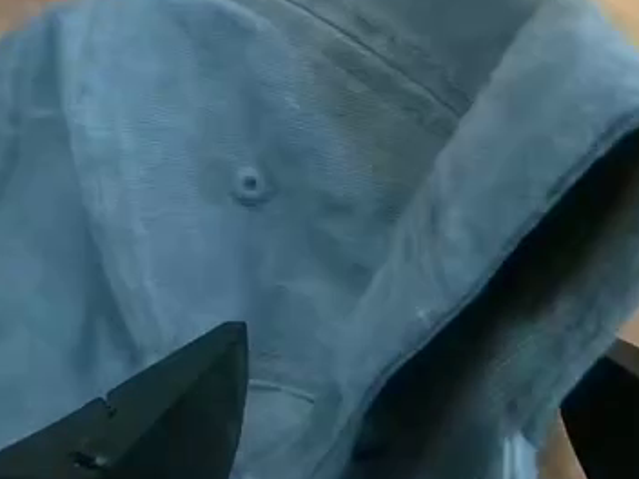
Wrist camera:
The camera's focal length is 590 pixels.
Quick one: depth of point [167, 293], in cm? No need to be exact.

14cm

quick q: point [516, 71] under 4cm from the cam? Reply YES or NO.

NO

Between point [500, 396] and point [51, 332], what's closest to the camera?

point [500, 396]

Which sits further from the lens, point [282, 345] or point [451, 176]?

point [282, 345]

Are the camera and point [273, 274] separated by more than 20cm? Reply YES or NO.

NO

